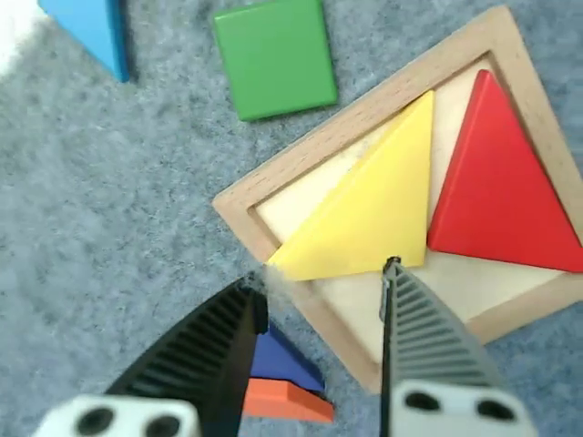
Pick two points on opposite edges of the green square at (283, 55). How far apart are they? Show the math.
Physical span ≈ 3.5 cm
Edges: (224, 67), (329, 47)
Span in the image = √((329 − 224)² + (67 − 47)²) = 107 px
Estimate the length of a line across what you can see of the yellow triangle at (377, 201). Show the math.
Physical span ≈ 4.2 cm
Edges: (345, 173), (425, 244)
Span in the image = √((425 − 345)² + (244 − 173)²) = 107 px
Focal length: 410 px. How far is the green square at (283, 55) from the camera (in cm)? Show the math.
Distance from the camera = focal length × physical span ÷ span in the image = 410 × 3.5 ÷ 107 = 13.4 cm
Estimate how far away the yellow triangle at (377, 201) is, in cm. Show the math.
Distance from the camera = focal length × physical span ÷ span in the image = 410 × 4.2 ÷ 107 = 16.1 cm
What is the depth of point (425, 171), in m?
0.148
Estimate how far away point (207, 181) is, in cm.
16.3
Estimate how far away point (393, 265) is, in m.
0.123
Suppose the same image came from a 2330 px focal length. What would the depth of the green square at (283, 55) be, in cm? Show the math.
Distance from the camera = focal length × physical span ÷ span in the image = 2330 × 3.5 ÷ 107 = 76.2 cm
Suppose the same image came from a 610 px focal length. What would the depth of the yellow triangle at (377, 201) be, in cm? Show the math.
Distance from the camera = focal length × physical span ÷ span in the image = 610 × 4.2 ÷ 107 = 23.9 cm
